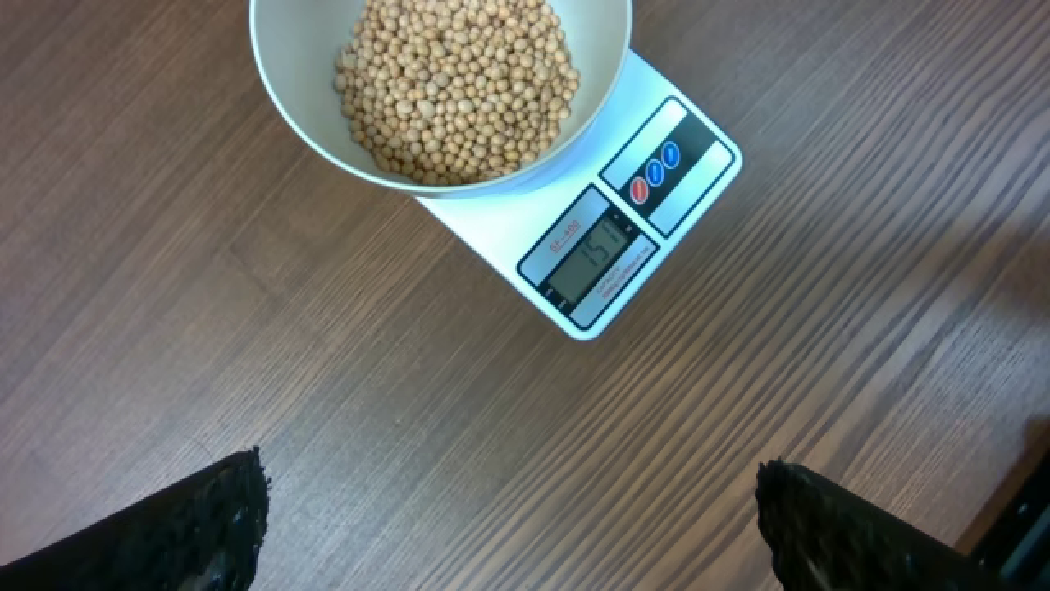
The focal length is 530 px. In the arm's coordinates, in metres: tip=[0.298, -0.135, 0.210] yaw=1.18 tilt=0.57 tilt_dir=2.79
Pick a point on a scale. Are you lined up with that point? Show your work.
Scale: pixel (578, 235)
Spot straight below the gripper: (533, 396)
Offset right in the image ≈ 0.025 m
Offset up in the image ≈ 0.092 m
Image right, in the arm's axes = (cos(yaw), sin(yaw)) = (cos(1.18), sin(1.18)) = (0.381, 0.925)
Image up, in the arm's axes = (-sin(yaw), cos(yaw)) = (-0.925, 0.381)
Move = offset right × image right + offset up × image up = 0.025 × (0.381, 0.925) + 0.092 × (-0.925, 0.381) = (-0.076, 0.058) m
Target = tip + move = (0.298, -0.135) + (-0.076, 0.058) = (0.222, -0.077) m
Distance to move = √((-0.076)² + 0.058²) = 0.096 m
Lined up (within 0.02 m)? 0.096 ≥ 0.02, so no
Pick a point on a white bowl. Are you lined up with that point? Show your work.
White bowl: pixel (301, 27)
Spot straight below the gripper: (533, 396)
Offset right in the image ≈ -0.112 m
Offset up in the image ≈ 0.180 m
Image right, in the arm's axes = (cos(yaw), sin(yaw)) = (cos(1.18), sin(1.18)) = (0.381, 0.925)
Image up, in the arm's axes = (-sin(yaw), cos(yaw)) = (-0.925, 0.381)
Move = offset right × image right + offset up × image up = -0.112 × (0.381, 0.925) + 0.180 × (-0.925, 0.381) = (-0.209, -0.035) m
Target = tip + move = (0.298, -0.135) + (-0.209, -0.035) = (0.089, -0.170) m
Distance to move = √((-0.209)² + (-0.035)²) = 0.212 m
Lined up (within 0.02 m)? 0.212 ≥ 0.02, so no
